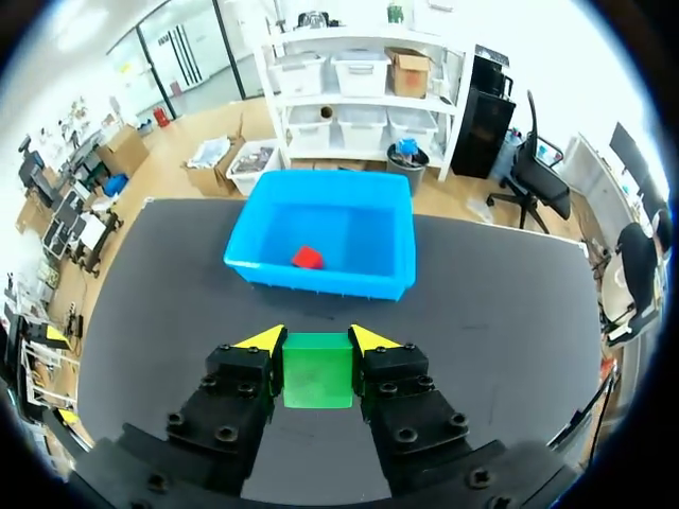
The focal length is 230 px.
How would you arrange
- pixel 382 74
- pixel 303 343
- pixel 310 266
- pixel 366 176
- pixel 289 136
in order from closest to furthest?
1. pixel 303 343
2. pixel 310 266
3. pixel 366 176
4. pixel 382 74
5. pixel 289 136

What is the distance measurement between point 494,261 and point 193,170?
1690 millimetres

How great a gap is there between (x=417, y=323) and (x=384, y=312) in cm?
4.6

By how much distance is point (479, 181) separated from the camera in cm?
137.1

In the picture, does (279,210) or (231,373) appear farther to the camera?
(279,210)

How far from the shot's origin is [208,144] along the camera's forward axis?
4.802ft

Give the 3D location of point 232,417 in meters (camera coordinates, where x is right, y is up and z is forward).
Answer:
(-0.028, -0.051, 0.049)

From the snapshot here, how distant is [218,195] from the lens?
1.500 meters

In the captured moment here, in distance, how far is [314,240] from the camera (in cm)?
33.6

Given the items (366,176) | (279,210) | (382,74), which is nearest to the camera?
(366,176)

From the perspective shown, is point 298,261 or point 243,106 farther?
point 243,106

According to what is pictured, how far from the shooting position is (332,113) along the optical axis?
1.130 meters

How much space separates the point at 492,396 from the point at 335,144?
149.8 centimetres

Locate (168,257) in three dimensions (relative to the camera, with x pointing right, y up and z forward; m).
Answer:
(-0.301, -0.018, 0.349)

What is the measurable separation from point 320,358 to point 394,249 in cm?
24.5

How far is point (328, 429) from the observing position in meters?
0.196

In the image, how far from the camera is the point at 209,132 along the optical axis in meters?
2.090

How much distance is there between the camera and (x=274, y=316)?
28.1 cm

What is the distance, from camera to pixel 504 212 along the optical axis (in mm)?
1203

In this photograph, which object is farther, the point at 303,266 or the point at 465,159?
the point at 465,159

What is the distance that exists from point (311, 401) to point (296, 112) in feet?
5.299

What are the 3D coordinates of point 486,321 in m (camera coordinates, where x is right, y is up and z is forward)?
(0.219, -0.102, 0.239)

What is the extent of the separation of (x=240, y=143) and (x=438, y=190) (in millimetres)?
1467
